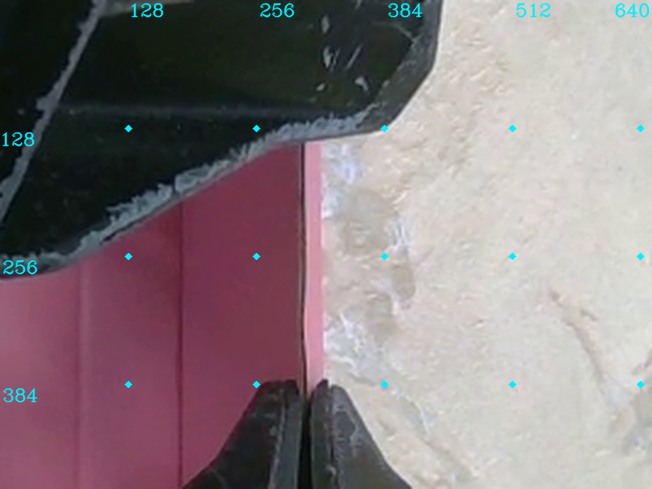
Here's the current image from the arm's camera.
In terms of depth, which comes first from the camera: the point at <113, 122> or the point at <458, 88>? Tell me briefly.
The point at <113, 122> is closer.
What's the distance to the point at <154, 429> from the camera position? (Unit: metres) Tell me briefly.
It's 0.221m away.
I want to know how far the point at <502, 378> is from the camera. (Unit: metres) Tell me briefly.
It's about 0.274m away.
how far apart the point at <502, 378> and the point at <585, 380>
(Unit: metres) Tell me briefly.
Around 0.032m.
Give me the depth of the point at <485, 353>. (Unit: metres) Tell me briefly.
It's about 0.271m away.
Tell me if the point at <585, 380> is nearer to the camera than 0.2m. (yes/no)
No
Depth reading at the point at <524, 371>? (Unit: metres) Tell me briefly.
I'd say 0.277m.
